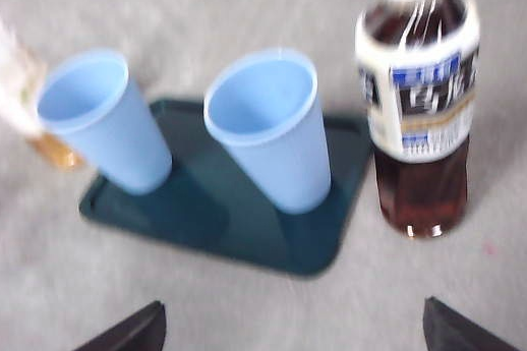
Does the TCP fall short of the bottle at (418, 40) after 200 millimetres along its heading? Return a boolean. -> false
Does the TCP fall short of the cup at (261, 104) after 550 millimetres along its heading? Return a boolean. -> false
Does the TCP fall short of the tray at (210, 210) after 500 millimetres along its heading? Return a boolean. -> false
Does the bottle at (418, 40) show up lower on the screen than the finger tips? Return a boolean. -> false
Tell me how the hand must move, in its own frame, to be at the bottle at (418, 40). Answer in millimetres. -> 56 right, 66 up and 119 forward
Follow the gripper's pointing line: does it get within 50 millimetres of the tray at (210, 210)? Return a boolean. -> false
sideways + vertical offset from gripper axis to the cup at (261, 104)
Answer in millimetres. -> 26 left and 14 up
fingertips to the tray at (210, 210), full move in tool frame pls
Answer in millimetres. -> 76 left, 83 down and 280 forward
